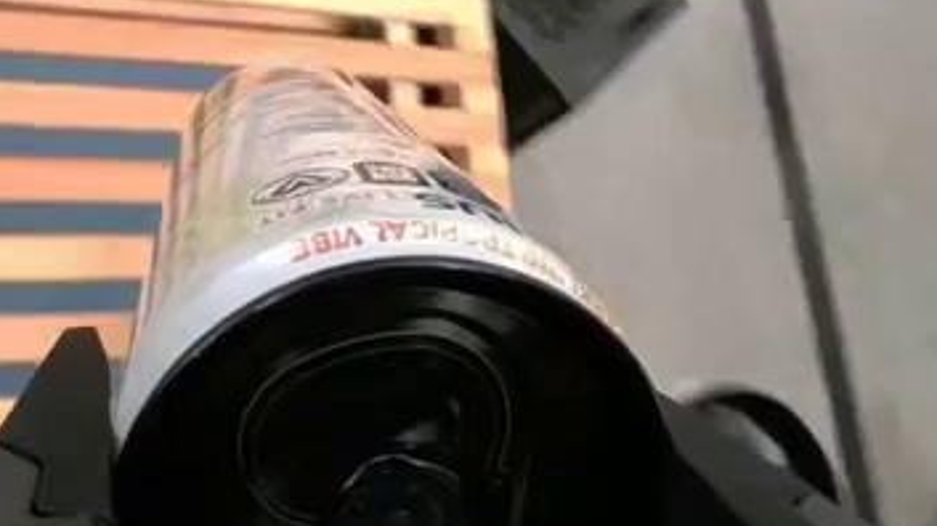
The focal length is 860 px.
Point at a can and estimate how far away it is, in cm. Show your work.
Position in the image: (388, 421)
Edges: (130, 358), (659, 497)
Apparent span = sqrt((659 - 130)^2 + (497 - 358)^2) = 547 px
Real span: about 5.5 cm
Distance = focal length * real span / apparent span = 860 * 5.5 / 547 = 8.6 cm
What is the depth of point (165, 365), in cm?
7.9
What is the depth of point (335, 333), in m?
0.080
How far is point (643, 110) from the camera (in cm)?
168.8
